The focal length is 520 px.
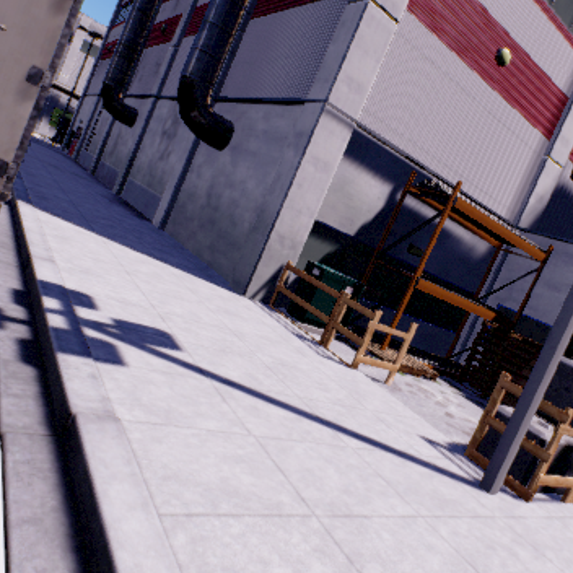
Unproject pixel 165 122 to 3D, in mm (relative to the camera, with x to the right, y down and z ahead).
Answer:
(-4947, -7002, 23824)

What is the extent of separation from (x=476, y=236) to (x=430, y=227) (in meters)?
1.98

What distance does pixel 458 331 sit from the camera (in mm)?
16361

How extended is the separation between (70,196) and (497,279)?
46.3ft

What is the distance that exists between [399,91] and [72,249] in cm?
841

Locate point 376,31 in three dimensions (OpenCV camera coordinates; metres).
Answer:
(2.18, -5.93, 12.10)

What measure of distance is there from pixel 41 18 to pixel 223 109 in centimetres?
1222

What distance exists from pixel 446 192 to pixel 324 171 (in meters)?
3.03

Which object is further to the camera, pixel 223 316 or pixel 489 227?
pixel 489 227

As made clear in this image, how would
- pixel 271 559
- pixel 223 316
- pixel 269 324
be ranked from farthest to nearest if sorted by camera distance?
pixel 269 324 → pixel 223 316 → pixel 271 559

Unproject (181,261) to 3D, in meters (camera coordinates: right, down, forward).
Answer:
(-2.58, -0.64, 14.23)

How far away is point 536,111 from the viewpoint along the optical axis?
15269 mm

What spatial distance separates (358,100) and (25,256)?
7.78 metres

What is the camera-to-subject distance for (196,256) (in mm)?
16360

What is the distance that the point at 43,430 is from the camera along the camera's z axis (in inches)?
171

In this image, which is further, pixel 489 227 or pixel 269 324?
pixel 489 227

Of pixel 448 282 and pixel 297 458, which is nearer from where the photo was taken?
pixel 297 458

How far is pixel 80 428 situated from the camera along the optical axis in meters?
4.13

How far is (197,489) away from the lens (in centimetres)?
389

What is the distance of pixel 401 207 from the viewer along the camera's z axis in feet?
46.3

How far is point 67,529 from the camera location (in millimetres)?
3358

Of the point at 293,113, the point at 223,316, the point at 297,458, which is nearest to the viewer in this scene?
the point at 297,458

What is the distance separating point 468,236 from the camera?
50.9 feet
